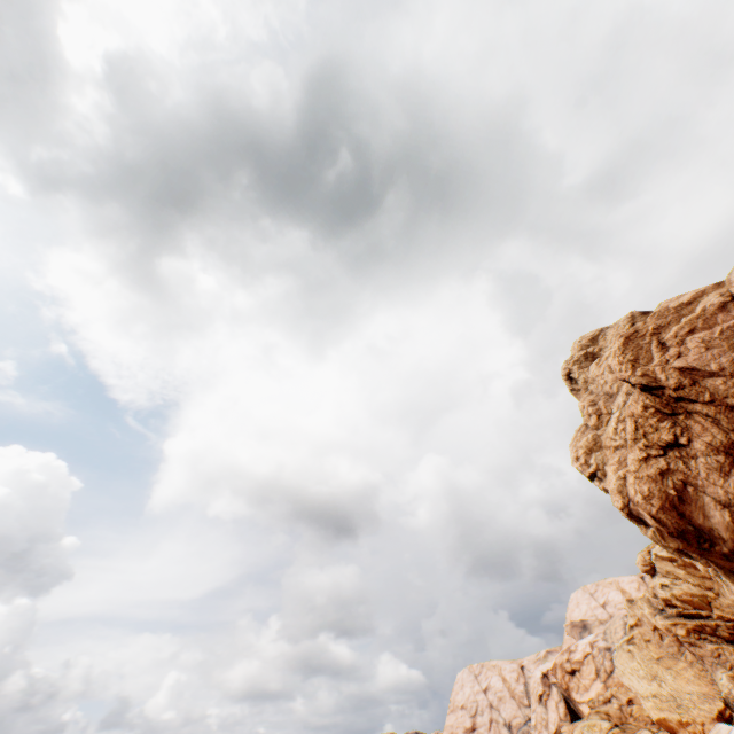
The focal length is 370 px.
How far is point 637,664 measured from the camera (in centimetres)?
5584

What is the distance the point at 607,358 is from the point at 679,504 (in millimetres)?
11325

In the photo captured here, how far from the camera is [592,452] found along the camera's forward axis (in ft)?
76.1

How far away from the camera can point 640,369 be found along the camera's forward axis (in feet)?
60.2

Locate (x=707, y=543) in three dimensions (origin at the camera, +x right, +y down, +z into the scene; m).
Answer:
(15.01, 7.77, 16.20)

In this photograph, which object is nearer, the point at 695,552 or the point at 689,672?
the point at 695,552

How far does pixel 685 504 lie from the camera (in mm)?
16641

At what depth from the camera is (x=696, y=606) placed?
4516 centimetres

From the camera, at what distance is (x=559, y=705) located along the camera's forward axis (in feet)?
243

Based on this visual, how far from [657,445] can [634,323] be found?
636 inches

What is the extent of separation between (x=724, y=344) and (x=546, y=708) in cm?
9588

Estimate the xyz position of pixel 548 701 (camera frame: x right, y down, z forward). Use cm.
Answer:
(3764, 6923, 7600)

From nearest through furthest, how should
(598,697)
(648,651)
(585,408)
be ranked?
(585,408) → (648,651) → (598,697)

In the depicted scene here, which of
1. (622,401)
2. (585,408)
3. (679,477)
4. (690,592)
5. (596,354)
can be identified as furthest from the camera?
(690,592)

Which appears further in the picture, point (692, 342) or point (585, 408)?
point (585, 408)

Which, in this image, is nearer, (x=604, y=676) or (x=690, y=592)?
(x=690, y=592)

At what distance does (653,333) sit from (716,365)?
3.39 metres

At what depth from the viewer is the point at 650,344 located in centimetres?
1848

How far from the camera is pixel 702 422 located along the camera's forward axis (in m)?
16.2

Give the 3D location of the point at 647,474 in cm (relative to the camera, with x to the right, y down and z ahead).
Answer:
(1369, 524, 1792)

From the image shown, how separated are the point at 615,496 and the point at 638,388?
6091mm

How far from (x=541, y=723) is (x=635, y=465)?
92.3 m

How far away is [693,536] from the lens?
650 inches
